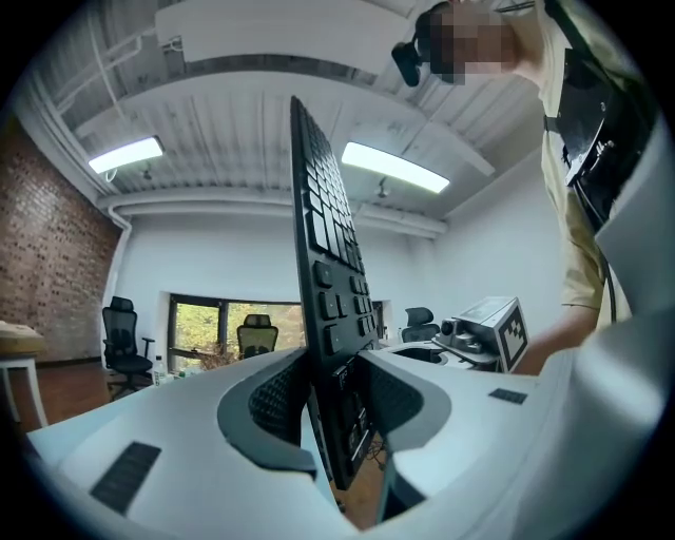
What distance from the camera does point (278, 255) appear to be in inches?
93.56

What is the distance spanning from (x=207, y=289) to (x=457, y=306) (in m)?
3.888

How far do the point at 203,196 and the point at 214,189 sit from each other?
0.170 meters

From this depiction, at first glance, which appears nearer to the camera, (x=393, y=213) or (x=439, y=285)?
(x=393, y=213)

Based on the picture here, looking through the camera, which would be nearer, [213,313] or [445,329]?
[445,329]

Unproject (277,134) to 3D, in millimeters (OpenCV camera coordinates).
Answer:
(-660, -1497, 1437)

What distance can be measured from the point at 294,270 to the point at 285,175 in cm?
141.6

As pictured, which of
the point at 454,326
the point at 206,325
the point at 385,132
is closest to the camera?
the point at 454,326

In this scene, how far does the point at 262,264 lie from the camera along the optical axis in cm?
227.7

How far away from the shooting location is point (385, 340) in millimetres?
2203

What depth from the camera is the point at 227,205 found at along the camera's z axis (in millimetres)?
1735

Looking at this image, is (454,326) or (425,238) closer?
(454,326)

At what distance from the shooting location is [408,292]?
278.5 cm

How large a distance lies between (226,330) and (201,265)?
1057 millimetres

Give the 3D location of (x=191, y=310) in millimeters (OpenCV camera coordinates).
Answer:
(-2276, 697, 1945)

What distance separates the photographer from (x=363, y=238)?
9.314ft

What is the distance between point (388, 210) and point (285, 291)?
6.226ft

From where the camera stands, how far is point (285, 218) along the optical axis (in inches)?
99.95

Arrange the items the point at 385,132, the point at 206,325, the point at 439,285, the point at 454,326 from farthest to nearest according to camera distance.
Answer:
the point at 439,285, the point at 206,325, the point at 385,132, the point at 454,326

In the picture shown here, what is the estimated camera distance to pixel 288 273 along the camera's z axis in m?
2.356

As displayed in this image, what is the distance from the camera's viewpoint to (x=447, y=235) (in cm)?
245.8

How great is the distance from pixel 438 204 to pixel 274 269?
120.65 inches

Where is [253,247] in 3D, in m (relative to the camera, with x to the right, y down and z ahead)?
(-1.278, -0.296, 2.295)
